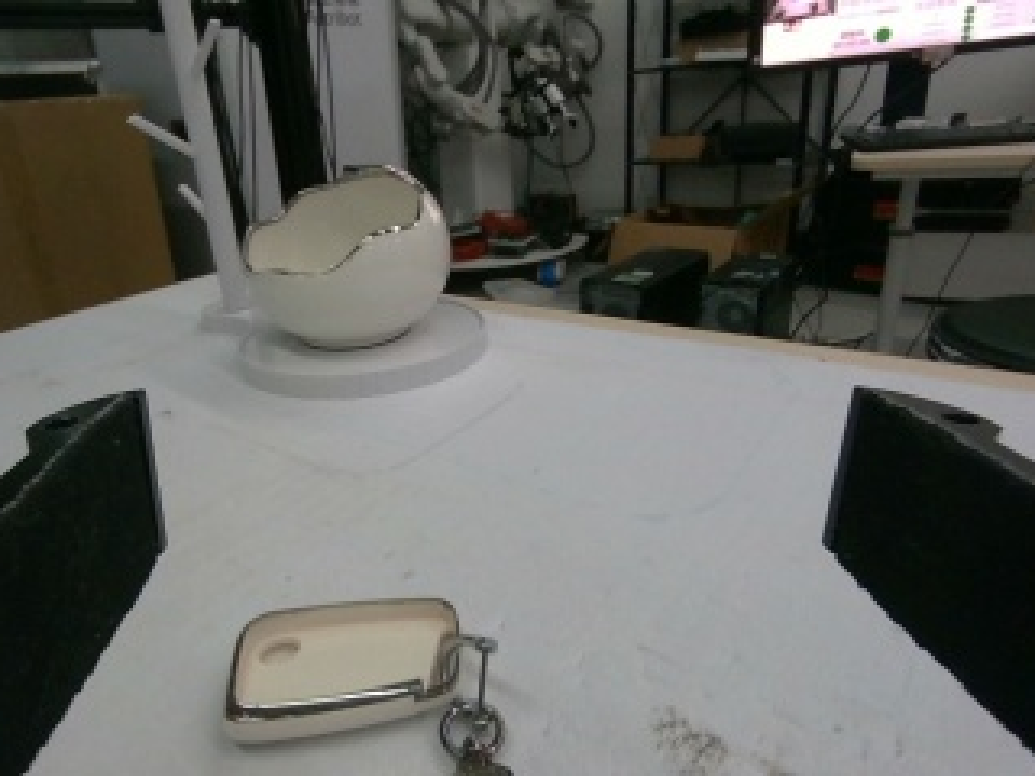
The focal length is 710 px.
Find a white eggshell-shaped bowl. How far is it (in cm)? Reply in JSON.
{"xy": [350, 257], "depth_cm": 40.0}
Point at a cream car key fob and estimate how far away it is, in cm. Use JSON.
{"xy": [341, 667], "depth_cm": 20.6}
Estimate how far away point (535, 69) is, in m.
3.040
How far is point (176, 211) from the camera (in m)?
2.099
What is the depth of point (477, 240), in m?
3.108
